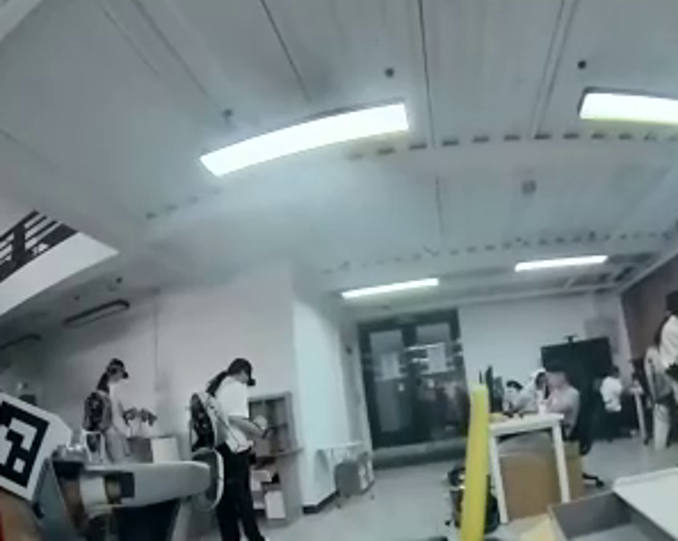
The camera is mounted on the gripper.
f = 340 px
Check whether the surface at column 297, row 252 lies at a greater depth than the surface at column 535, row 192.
yes
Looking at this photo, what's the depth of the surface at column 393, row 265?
4.75 meters
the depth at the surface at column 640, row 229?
3.55 meters
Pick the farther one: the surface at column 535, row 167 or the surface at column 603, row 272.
the surface at column 603, row 272
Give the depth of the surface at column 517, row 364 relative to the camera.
4.30 meters
